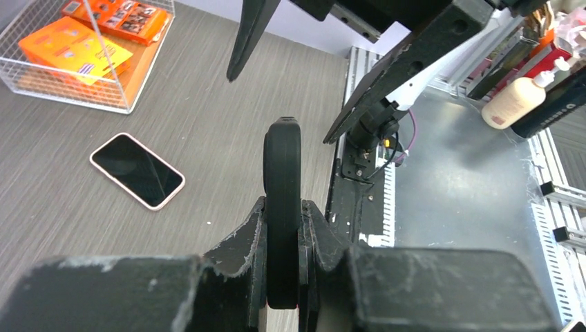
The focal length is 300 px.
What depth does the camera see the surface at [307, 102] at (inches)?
27 inches
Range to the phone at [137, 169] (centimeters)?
50 centimeters
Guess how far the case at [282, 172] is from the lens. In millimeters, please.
103 millimeters
